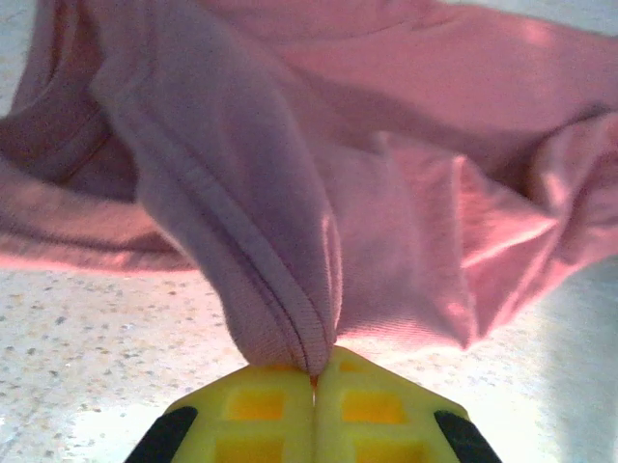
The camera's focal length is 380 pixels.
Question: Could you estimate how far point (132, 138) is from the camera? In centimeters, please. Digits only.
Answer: 14.5

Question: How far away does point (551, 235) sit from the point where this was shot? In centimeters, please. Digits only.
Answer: 29.2

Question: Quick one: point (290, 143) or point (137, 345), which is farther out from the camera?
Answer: point (137, 345)

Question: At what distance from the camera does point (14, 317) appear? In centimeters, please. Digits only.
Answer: 17.6

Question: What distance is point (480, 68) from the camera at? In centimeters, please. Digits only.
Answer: 28.9

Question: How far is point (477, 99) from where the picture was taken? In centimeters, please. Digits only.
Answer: 29.0

